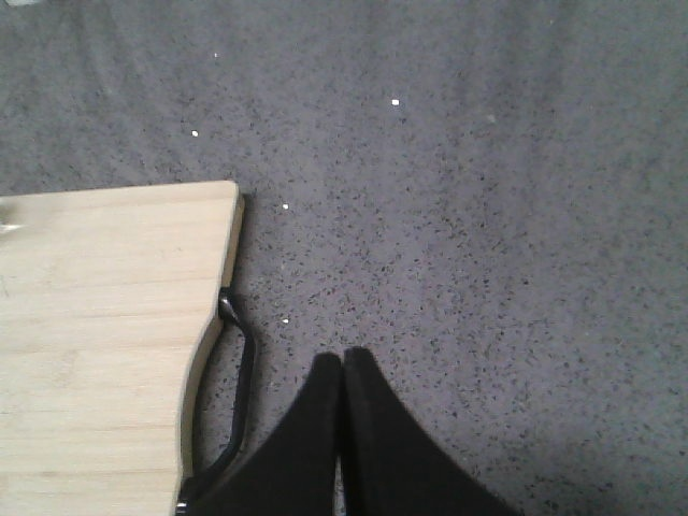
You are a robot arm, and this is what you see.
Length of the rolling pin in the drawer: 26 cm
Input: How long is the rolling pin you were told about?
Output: The rolling pin is 26 cm long.
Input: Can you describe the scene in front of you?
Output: I'm looking at a dark grey speckled surface, like a stone countertop. A pale wooden board with a curved black piece along its edge lies on the left, and a dark pointed shape, probably my own gripper, comes up from the bottom of the view.
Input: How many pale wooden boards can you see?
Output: I can see one pale wooden board.
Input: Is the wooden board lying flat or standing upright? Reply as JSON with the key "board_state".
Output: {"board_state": "lying flat"}
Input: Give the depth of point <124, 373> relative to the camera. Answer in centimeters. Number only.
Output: 25.7
